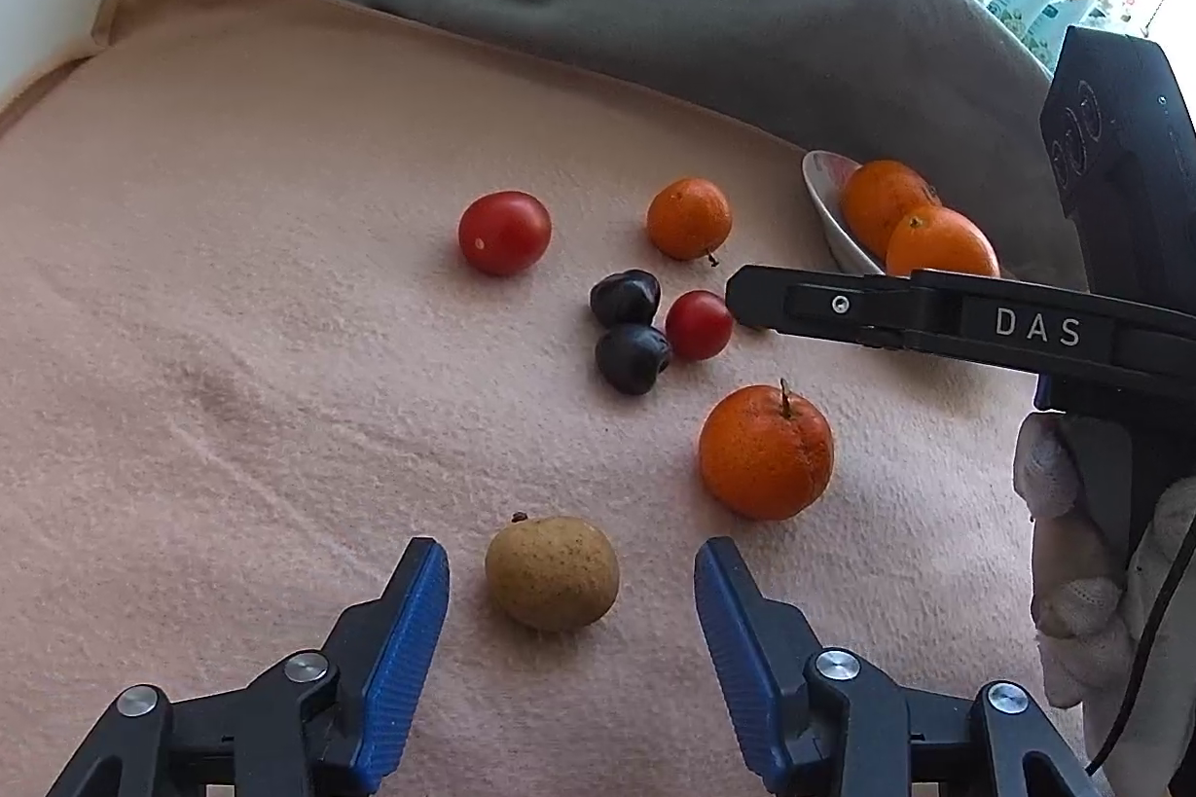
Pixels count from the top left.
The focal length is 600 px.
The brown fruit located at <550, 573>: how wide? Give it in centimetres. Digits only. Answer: 3.0
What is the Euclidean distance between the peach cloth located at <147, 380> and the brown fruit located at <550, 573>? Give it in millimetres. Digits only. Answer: 116
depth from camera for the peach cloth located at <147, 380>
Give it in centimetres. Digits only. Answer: 13.0
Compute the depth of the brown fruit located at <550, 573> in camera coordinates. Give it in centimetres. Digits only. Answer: 12.3
